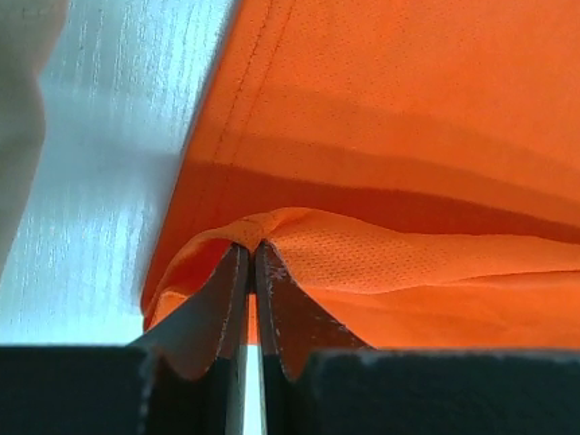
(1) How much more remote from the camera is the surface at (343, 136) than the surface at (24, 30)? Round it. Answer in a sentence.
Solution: Depth-wise, the surface at (343, 136) exceeds the surface at (24, 30) by 4in.
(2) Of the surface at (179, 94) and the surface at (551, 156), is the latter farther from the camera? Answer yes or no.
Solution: Yes
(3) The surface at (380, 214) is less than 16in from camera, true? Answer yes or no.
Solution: Yes
